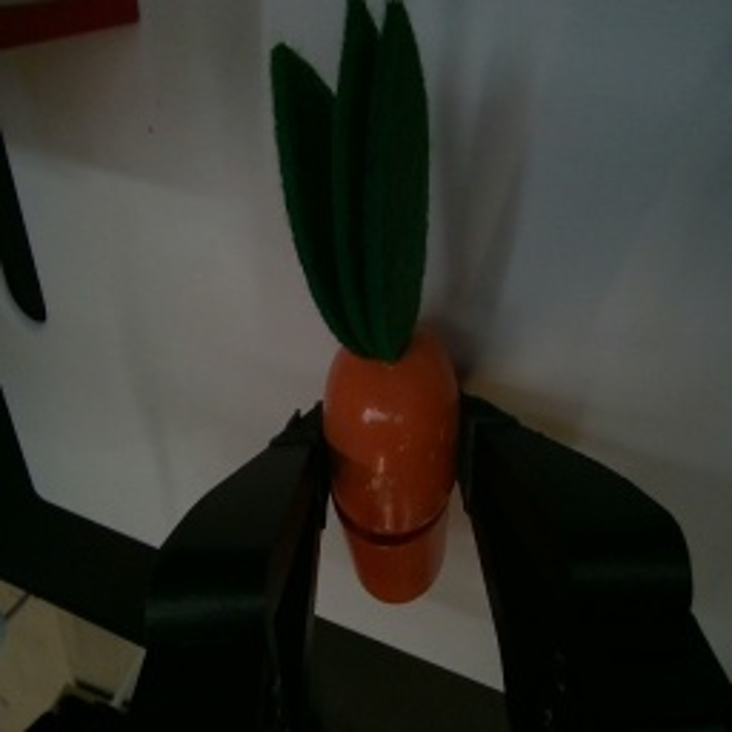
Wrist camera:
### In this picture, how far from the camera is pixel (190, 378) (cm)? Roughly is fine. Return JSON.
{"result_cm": 21}

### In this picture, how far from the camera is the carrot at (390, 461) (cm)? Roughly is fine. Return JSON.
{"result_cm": 12}

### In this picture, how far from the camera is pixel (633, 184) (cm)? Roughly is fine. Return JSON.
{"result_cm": 12}

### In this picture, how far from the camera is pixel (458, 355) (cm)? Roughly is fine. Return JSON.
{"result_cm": 16}

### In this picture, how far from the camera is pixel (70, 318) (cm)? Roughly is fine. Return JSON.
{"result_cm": 23}

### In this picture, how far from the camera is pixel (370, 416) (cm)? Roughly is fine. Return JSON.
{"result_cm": 12}

